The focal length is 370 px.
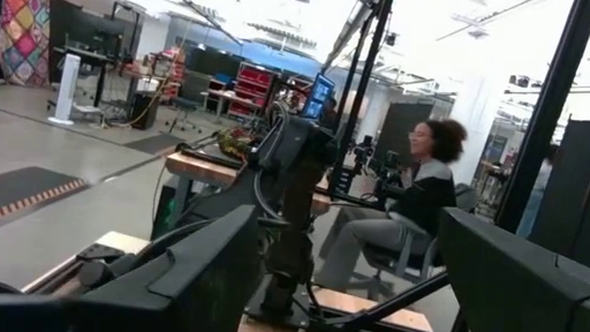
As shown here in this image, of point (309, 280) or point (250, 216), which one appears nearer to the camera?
point (250, 216)

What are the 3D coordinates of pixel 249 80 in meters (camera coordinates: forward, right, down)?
(5.386, -0.640, -1.230)

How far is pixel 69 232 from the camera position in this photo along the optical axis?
259.1 centimetres

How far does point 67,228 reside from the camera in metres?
2.62

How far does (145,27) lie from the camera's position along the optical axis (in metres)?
5.44

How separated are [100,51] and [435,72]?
4606 mm

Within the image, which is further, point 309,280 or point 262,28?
point 262,28

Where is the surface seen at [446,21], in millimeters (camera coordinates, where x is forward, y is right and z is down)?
(4720, 1994, -1901)

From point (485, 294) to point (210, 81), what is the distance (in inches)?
222.03

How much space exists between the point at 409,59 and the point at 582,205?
2995 millimetres

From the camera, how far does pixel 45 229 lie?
8.354ft

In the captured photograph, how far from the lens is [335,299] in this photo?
0.79 metres

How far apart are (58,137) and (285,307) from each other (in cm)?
474.7

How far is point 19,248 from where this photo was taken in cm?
228.3

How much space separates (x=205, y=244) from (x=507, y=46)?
5.17 metres

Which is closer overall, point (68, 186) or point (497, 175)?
point (68, 186)

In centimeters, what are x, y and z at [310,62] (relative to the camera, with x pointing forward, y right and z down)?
(529.0, 23.1, -146.9)

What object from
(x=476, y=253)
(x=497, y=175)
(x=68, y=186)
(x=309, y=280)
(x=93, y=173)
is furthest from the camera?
(x=497, y=175)

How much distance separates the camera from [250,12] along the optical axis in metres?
5.18

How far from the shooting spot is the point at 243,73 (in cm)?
536.8

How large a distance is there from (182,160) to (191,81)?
4.04 m

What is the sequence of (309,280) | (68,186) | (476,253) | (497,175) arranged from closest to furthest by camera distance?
(476,253) < (309,280) < (68,186) < (497,175)

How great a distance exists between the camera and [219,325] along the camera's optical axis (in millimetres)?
78
